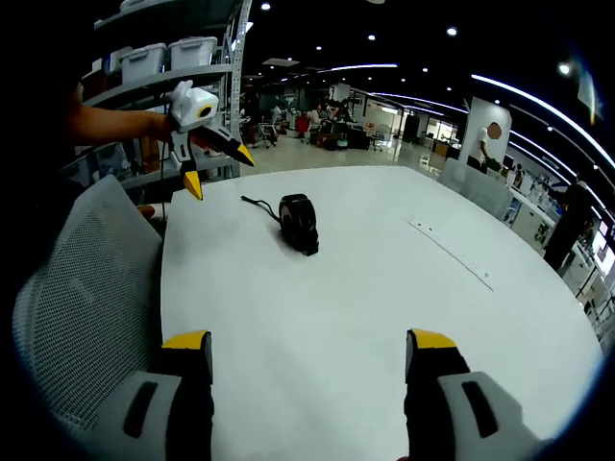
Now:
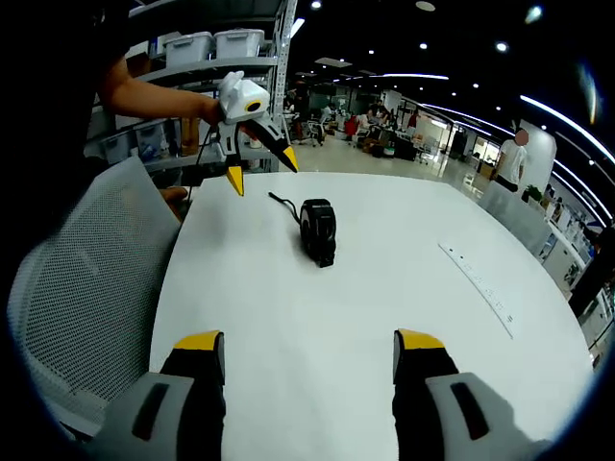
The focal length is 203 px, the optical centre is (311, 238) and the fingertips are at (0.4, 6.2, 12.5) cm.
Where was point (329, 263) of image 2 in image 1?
[314, 251]
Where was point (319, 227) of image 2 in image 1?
[301, 218]
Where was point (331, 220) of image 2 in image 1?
[310, 211]
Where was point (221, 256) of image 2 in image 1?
[210, 262]
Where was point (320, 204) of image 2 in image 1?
[298, 198]
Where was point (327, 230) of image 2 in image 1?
[309, 221]
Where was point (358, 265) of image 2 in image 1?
[340, 250]
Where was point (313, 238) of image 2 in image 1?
[297, 230]
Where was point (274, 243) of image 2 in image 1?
[257, 241]
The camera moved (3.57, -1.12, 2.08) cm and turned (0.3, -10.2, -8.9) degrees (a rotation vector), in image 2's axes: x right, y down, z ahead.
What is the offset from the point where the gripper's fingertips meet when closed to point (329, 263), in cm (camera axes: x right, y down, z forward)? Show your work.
Same point in image 1: (314, 251)
Lens distortion: small
Without the rotation = (314, 251) rotated by (-0.3, 10.2, 8.9) degrees = (348, 255)
Parallax in x = 348 - 329 = 19 px
Pixels from centre = 348 - 311 = 37 px
Depth = (focal length × move right - pixels from centre × move ahead) / parallax = (203 × 3.57 - 37 × 2.08) / 19 = (724.71 - 76.96) / 19 = 647.75 / 19 = 34.1 cm
Right of the camera ≈ 2.9 cm
Down from the camera ≈ 4.3 cm
From the fingertips = (right, down, depth) - fingertips = (2.9, 4.3, 34.1) - (0.4, 6.2, 12.5) = (2.5, -1.9, 21.6) cm
Between the fingers? no
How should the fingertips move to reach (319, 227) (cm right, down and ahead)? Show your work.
Same point in image 1: (301, 218)
Lens distortion: small
Without the rotation = (301, 218) rotated by (-0.3, 10.2, 8.9) degrees = (340, 220)
Parallax in x = 340 - 319 = 21 px
Pixels from centre = 340 - 311 = 29 px
Depth = (focal length × move right - pixels from centre × move ahead) / parallax = (203 × 3.57 - 29 × 2.08) / 21 = (724.71 - 60.32) / 21 = 664.39 / 21 = 31.6 cm
Right of the camera = (x - centre x) × depth / focal length = (319 - 311) × 31.6 / 203 = 1.2 cm
Down from the camera = (y - centre y) × depth / focal length = (227 - 238) × 31.6 / 203 = -1.7 cm
From the fingertips = (right, down, depth) - fingertips = (1.2, -1.7, 31.6) - (0.4, 6.2, 12.5) = (0.8, -7.9, 19.1) cm
Between the fingers? no
